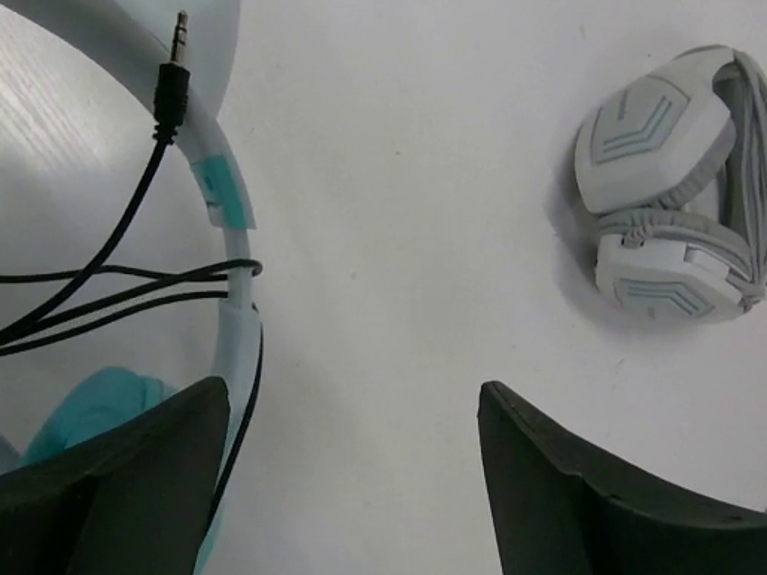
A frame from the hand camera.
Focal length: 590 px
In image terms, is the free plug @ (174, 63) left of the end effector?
Yes.
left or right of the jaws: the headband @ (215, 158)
Left.
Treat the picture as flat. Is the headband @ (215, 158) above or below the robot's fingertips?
Above.
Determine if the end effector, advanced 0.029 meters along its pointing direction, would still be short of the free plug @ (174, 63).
Yes.
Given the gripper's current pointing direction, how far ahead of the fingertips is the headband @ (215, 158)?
62 millimeters.
